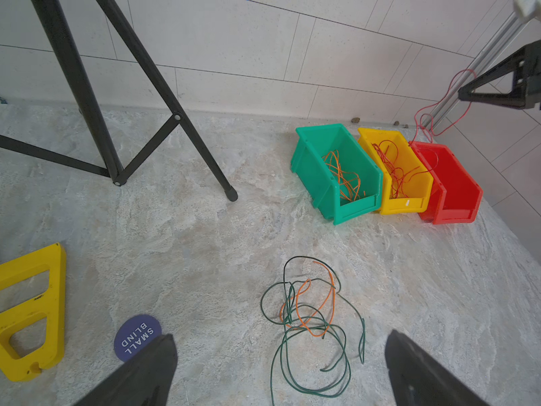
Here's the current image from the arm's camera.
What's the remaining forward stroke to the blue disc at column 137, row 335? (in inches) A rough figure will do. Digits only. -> 4
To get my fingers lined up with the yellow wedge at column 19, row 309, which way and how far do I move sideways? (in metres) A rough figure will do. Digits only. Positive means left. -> 0.28
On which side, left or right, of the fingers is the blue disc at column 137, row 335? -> left
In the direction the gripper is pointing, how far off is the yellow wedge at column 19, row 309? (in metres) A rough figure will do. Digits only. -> 0.11
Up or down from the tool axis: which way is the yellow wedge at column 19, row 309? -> down
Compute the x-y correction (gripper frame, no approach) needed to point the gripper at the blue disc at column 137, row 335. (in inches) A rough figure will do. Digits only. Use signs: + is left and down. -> (7, 6)
